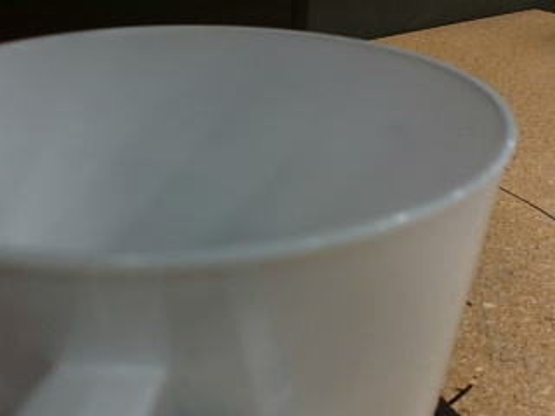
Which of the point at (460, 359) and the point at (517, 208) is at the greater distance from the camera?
the point at (517, 208)
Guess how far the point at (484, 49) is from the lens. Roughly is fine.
55 centimeters
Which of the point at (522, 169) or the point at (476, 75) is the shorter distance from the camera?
the point at (522, 169)
